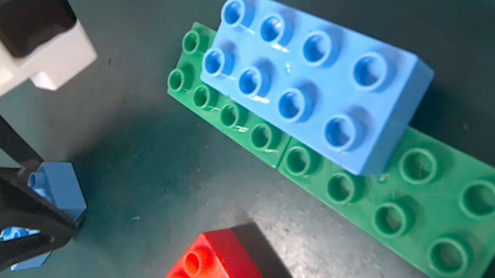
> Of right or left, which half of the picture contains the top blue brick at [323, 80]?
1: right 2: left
1
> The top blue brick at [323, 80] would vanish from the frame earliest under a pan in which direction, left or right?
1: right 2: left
2
